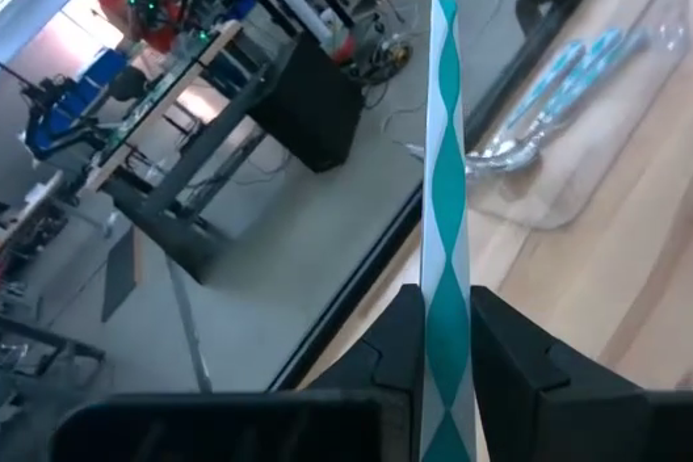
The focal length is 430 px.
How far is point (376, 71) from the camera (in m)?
2.922
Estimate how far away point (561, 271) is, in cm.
32.2
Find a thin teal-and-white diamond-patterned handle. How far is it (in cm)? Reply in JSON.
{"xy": [448, 424], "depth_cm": 8.8}
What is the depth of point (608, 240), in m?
0.313
